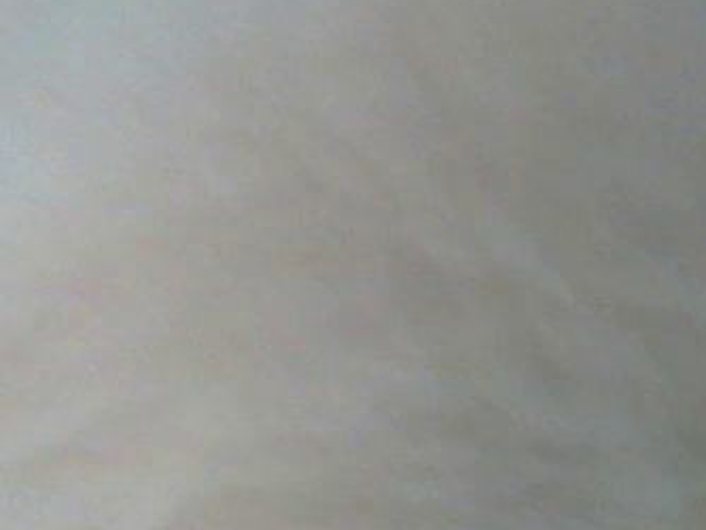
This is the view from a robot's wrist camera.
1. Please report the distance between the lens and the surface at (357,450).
It's 0.124 metres away.
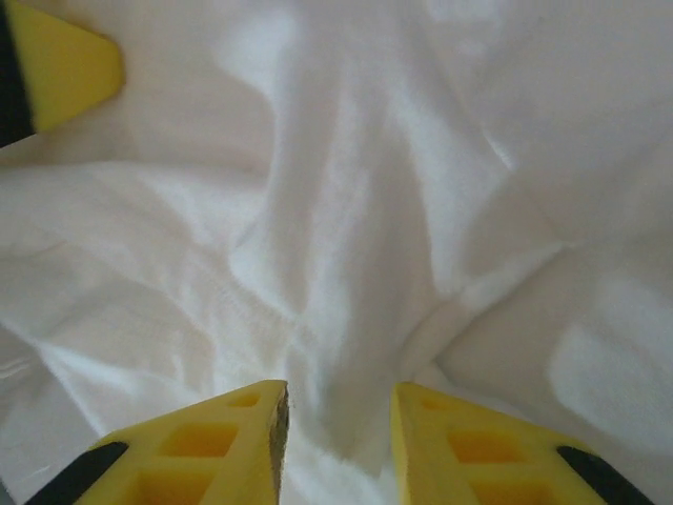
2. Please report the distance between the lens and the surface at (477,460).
It's 0.072 metres away.
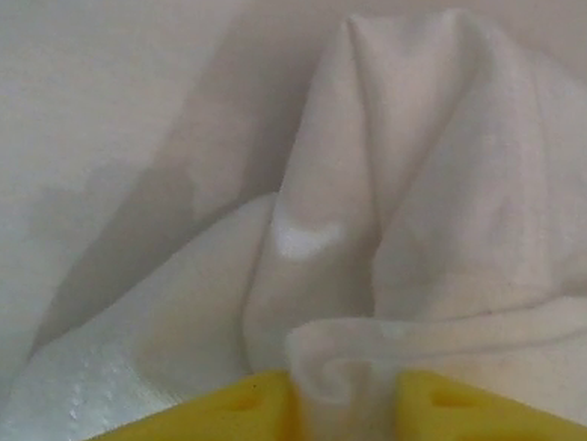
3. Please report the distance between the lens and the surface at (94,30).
It's 0.124 metres away.
